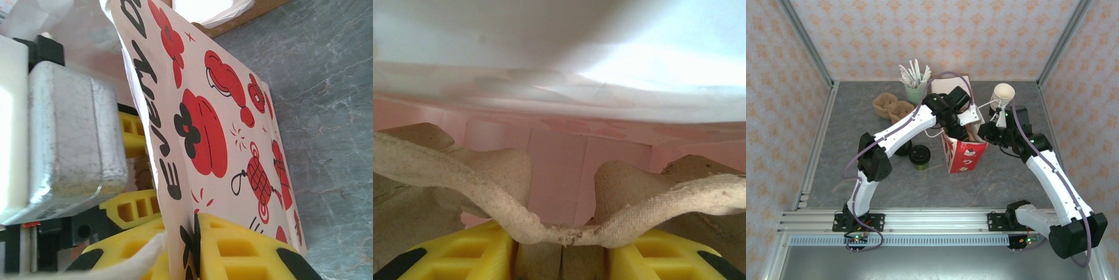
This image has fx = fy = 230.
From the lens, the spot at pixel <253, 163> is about 17.5cm away.
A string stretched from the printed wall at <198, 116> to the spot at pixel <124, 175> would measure 6.9cm.
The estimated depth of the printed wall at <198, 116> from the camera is 12.7cm.
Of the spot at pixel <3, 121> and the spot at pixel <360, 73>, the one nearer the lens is the spot at pixel <3, 121>.
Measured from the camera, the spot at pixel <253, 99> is 21.4cm away.
